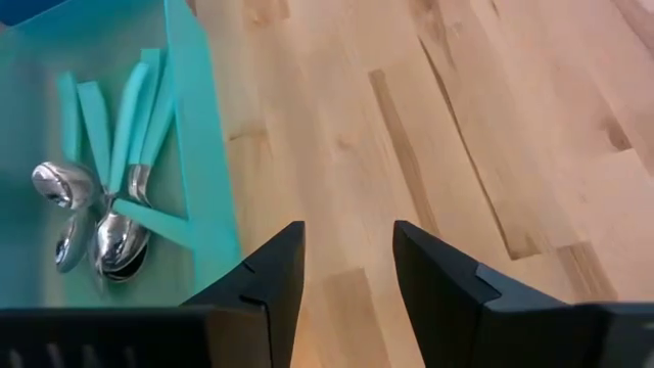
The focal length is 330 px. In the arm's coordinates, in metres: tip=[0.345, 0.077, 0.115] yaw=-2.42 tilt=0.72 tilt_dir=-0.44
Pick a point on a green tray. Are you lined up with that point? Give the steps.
Green tray: pixel (194, 133)
Where the gripper would land if lowered straight down: (400, 262)
Gap right in the picture ≈ -0.123 m
Gap up in the picture ≈ 0.081 m
Picture right, in the arm's axes = (cos(yaw), sin(yaw)) = (cos(-2.42), sin(-2.42)) = (-0.751, -0.661)
Picture up, in the arm's axes = (-sin(yaw), cos(yaw)) = (0.661, -0.751)
Move = gap right × picture right + gap up × picture up = -0.123 × (-0.751, -0.661) + 0.081 × (0.661, -0.751) = (0.146, 0.020) m
Target = tip + move = (0.345, 0.077) + (0.146, 0.020) = (0.491, 0.097) m
Distance to move = √(0.146² + 0.020²) = 0.147 m
Lined up (within 0.02 m)? 0.147 ≥ 0.02, so no
